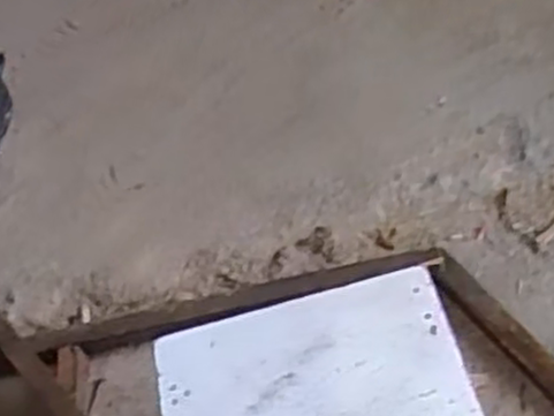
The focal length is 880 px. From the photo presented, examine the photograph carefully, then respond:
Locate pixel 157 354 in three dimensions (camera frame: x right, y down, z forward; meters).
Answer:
(-0.089, 0.111, 0.680)

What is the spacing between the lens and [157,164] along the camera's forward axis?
1.15m

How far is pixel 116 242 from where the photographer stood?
1.09 m

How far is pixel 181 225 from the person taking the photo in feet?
3.55

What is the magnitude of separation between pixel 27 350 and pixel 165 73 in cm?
46.5

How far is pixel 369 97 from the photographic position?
1165 millimetres

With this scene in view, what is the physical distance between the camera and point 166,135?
3.874ft

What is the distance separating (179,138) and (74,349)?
1.078 ft

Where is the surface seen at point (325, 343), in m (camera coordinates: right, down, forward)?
(0.037, 0.103, 0.662)

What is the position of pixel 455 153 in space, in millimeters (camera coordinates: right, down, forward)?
(220, -67, 1064)

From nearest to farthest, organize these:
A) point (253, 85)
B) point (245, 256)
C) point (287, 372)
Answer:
1. point (287, 372)
2. point (245, 256)
3. point (253, 85)

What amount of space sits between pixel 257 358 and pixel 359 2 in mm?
776

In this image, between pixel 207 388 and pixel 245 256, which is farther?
pixel 245 256

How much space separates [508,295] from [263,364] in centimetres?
40.4

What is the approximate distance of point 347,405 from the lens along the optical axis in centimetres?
62.7

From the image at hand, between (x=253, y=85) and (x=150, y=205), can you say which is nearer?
(x=150, y=205)

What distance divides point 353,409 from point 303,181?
49.1cm

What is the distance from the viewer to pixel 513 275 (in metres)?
0.98

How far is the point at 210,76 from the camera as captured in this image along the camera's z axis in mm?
1264

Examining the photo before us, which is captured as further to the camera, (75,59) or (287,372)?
(75,59)

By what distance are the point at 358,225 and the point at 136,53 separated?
464 mm

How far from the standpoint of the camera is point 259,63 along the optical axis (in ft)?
4.12

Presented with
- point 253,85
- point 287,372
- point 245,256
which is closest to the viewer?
point 287,372
